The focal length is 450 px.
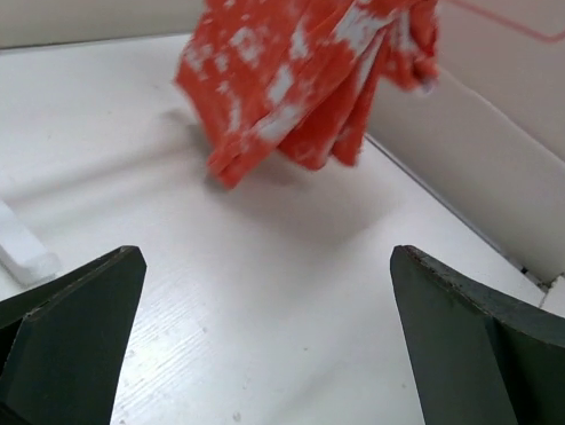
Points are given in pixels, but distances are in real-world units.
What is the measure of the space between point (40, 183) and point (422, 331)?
0.46 metres

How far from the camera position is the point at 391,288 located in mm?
548

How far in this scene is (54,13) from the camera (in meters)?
0.63

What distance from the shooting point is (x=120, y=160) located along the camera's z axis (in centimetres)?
52.7

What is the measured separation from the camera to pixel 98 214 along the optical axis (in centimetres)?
46.7

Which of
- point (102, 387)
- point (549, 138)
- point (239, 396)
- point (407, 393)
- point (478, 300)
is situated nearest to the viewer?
point (478, 300)

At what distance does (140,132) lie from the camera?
0.57m

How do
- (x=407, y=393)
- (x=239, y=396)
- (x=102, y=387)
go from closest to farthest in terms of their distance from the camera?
1. (x=102, y=387)
2. (x=239, y=396)
3. (x=407, y=393)

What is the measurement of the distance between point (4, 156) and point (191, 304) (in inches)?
10.21

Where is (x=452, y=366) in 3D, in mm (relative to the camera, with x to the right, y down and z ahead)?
(37, 33, 98)

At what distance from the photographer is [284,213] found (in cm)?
56.7

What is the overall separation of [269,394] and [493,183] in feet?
1.63

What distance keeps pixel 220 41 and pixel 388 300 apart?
358 millimetres

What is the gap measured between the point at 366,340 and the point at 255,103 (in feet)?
0.91

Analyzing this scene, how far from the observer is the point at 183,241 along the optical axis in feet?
1.58

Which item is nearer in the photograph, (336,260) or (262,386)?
(262,386)

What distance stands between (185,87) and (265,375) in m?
0.35

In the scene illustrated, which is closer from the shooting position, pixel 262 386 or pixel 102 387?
pixel 102 387

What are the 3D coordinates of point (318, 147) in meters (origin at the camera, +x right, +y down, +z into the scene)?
(0.039, -0.072, 0.491)

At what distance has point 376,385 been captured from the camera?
44.9 centimetres

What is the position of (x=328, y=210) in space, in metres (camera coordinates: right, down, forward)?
(0.062, -0.003, 0.601)

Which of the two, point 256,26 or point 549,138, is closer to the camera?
point 256,26

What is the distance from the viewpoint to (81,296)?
104mm
